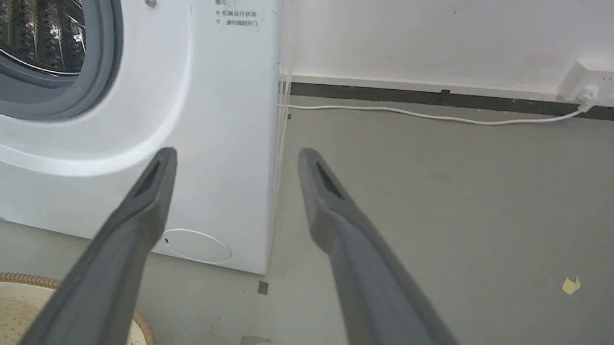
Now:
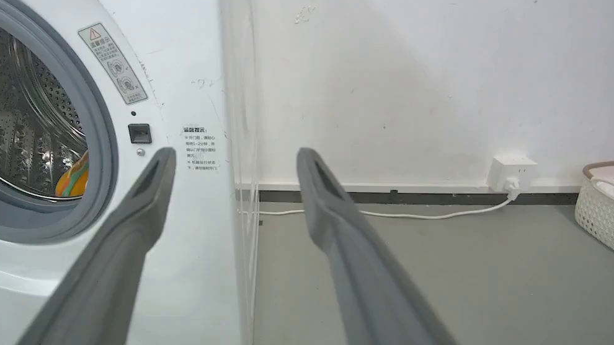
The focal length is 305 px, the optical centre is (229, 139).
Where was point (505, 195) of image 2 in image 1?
[576, 106]
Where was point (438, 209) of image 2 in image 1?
[492, 115]
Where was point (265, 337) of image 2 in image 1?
[286, 227]
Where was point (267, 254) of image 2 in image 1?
[294, 150]
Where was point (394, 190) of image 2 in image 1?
[445, 90]
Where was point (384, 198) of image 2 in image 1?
[431, 98]
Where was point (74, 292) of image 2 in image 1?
on the gripper
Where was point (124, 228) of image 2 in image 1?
on the gripper
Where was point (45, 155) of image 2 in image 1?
[53, 30]
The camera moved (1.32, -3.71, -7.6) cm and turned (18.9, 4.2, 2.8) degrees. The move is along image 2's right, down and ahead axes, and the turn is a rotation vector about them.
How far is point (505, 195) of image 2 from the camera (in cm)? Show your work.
In image 1: (576, 106)
Lens distortion: too large to triangulate
Estimated depth: about 82.8 cm
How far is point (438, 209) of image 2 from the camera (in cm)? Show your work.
In image 1: (492, 115)
Lens distortion: too large to triangulate
Estimated depth: about 84.9 cm
